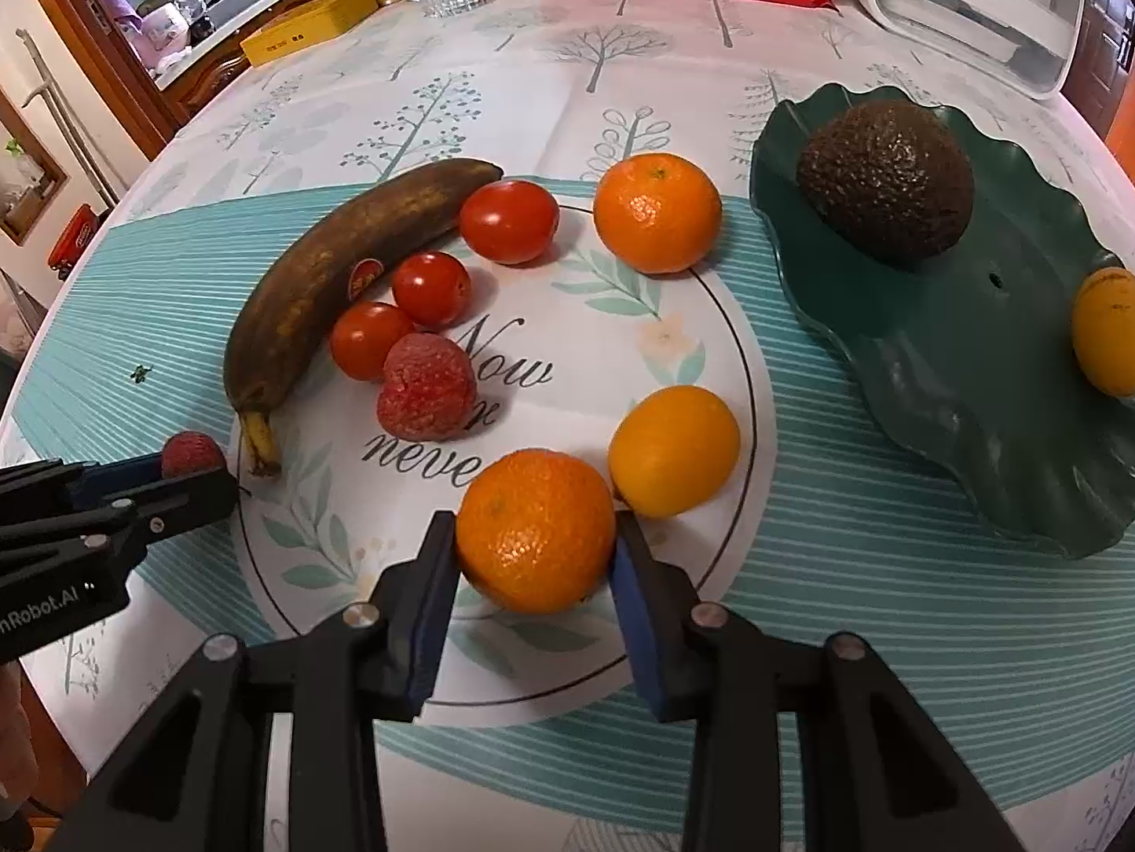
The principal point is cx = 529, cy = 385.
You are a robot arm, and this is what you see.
(1) Report the vector from the camera to the banana as three numbers in centimeters, with axes x right, y down, z forward.
Solution: (-9.0, -3.0, 15.9)
